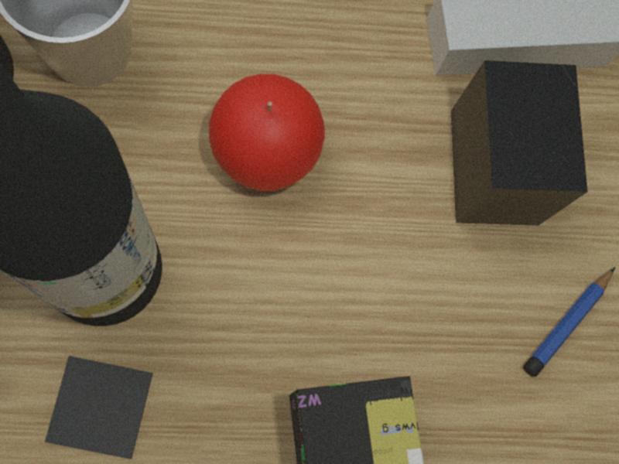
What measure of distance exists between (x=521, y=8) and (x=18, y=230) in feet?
1.266

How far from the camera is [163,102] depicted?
0.529 metres

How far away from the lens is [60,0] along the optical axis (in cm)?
51.6

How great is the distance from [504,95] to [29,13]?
1.013ft

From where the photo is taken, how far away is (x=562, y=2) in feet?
1.755

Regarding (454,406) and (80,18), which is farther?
(80,18)

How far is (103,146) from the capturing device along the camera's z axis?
1.019ft

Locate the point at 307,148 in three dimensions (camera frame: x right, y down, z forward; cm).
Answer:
(-0.1, -5.1, 47.0)

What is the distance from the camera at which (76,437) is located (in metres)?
0.464

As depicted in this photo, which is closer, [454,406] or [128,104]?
[454,406]

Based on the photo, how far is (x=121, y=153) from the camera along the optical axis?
517mm

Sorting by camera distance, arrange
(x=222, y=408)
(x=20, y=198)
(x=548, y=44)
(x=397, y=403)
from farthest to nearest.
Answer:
1. (x=548, y=44)
2. (x=222, y=408)
3. (x=397, y=403)
4. (x=20, y=198)

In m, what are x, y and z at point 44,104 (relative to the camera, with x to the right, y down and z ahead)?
(-0.098, -0.048, 0.283)

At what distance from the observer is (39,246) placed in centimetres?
30.0

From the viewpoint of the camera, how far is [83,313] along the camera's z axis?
43.3 centimetres

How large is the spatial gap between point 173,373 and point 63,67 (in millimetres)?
209

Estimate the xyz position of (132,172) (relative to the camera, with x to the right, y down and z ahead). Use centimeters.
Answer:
(-12.0, -4.1, 51.4)

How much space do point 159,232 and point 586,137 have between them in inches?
12.29

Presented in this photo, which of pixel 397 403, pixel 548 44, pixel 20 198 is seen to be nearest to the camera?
pixel 20 198

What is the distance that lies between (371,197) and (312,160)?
6.4cm

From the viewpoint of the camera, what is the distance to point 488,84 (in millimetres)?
470

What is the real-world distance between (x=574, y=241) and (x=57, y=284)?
1.154ft
